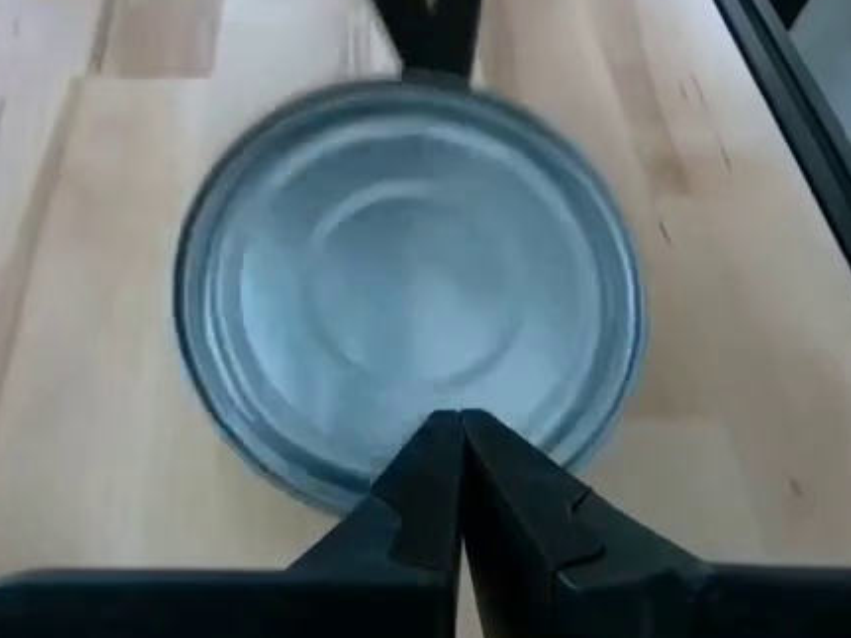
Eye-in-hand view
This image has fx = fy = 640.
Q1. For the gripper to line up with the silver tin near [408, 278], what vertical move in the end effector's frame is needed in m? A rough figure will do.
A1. Up 0.02 meters

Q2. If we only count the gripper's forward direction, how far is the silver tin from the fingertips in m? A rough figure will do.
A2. About 0.02 meters

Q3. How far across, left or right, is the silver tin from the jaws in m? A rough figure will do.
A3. Left 0.01 meters

